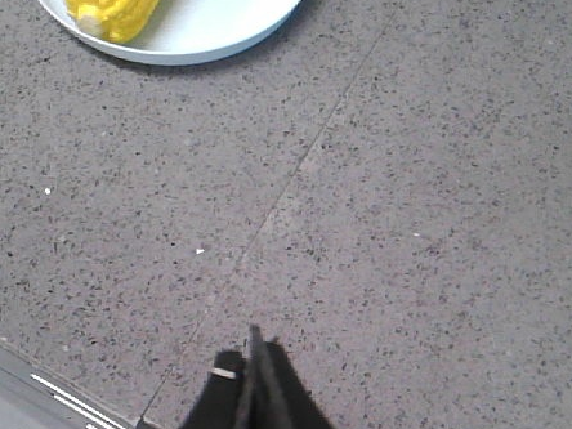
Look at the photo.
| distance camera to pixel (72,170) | 34 cm |
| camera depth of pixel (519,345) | 31 cm |
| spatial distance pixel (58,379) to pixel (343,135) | 20 cm |
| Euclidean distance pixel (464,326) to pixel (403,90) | 14 cm |
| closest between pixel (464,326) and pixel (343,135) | Pixel (464,326) |
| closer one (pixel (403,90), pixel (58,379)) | Pixel (58,379) |
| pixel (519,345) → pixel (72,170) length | 24 cm |
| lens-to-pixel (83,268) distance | 31 cm |
